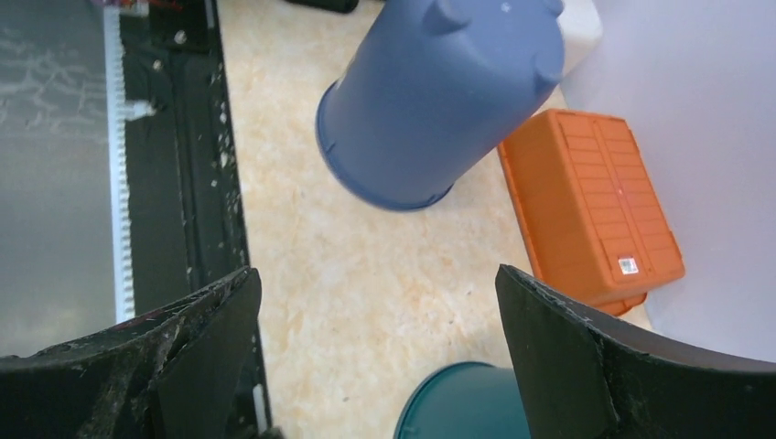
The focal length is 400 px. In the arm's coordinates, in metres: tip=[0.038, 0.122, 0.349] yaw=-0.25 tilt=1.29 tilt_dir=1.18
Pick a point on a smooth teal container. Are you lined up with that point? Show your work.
Smooth teal container: pixel (464, 404)
Going straight down, the gripper lands at: (247, 346)
Gap right in the picture ≈ 0.213 m
Gap up in the picture ≈ -0.058 m
Picture right, in the arm's axes = (cos(yaw), sin(yaw)) = (cos(-0.25), sin(-0.25)) = (0.969, -0.247)
Picture up, in the arm's axes = (-sin(yaw), cos(yaw)) = (0.247, 0.969)
Move = gap right × picture right + gap up × picture up = 0.213 × (0.969, -0.247) + (-0.058) × (0.247, 0.969) = (0.192, -0.109) m
New position = tip + move = (0.038, 0.122) + (0.192, -0.109) = (0.230, 0.013) m
Length of the move = √(0.192² + (-0.109)²) = 0.221 m
Lined up (within 0.02 m)? 0.221 ≥ 0.02, so no
